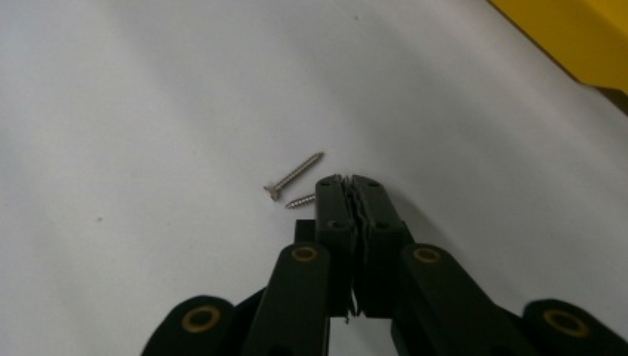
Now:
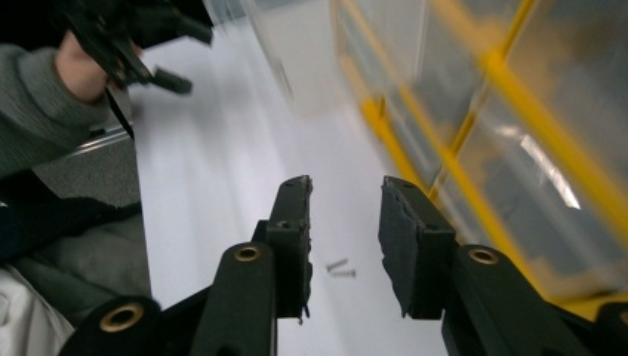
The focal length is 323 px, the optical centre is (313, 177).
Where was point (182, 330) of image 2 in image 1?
on the gripper
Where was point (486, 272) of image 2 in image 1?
on the gripper
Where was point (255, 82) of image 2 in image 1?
out of view
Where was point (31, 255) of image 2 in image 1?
out of view
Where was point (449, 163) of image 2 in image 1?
out of view
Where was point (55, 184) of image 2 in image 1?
out of view
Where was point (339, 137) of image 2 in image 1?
out of view
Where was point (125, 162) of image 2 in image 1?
out of view
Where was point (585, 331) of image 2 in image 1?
on the gripper
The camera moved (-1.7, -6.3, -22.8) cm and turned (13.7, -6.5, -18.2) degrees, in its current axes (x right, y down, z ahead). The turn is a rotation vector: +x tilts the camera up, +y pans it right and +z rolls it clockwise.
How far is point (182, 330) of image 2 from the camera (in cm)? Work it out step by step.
Match in image 1: it moves with the camera, so can't triangulate
Depth: about 6.3 cm
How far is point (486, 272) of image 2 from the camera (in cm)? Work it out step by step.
Match in image 1: it moves with the camera, so can't triangulate
Depth: about 6.2 cm
